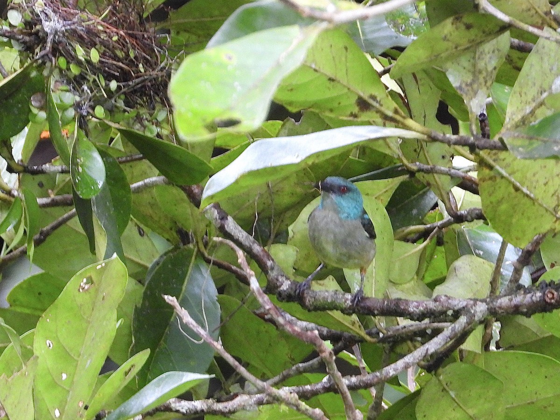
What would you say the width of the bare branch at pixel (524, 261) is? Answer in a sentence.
It measures about 0.8 cm.
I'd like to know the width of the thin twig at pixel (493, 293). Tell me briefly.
Looks like 0.4 cm.
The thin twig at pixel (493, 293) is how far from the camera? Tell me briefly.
52.8 cm, roughly.
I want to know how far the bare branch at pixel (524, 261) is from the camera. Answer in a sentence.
The bare branch at pixel (524, 261) sits about 51.0 cm away.
